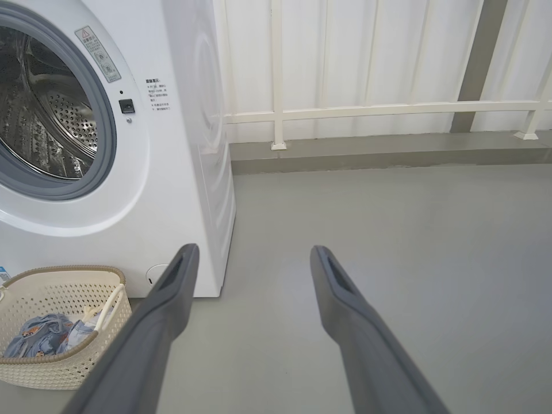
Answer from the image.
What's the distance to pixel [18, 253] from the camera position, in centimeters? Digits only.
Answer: 55.6
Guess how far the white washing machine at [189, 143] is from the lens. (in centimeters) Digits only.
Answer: 44.3
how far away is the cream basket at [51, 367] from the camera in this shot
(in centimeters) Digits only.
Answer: 39.8
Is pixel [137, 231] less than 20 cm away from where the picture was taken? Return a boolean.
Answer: False
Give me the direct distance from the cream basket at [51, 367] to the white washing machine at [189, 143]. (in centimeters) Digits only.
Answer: 41.2
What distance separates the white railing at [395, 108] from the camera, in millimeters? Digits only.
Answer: 1176
